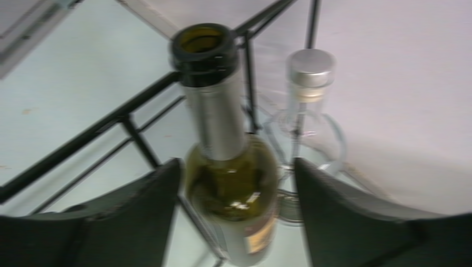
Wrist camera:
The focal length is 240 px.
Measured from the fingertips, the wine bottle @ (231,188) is 0.7in away.
